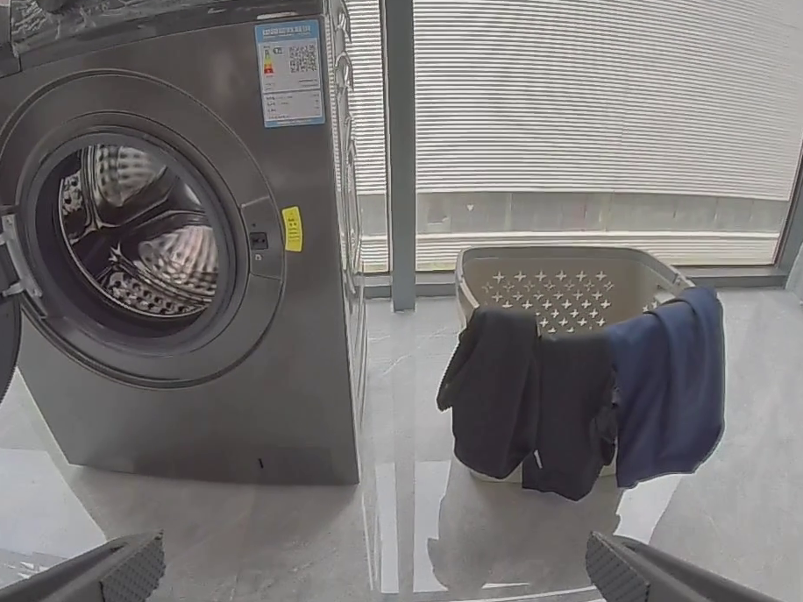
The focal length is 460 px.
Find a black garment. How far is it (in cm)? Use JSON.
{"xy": [487, 386], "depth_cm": 59.0}
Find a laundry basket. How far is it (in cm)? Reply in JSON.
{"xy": [575, 288], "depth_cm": 82.3}
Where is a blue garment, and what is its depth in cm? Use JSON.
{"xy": [669, 353], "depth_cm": 55.4}
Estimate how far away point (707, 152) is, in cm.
122.4
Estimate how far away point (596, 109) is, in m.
1.183
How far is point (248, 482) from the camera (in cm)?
77.3
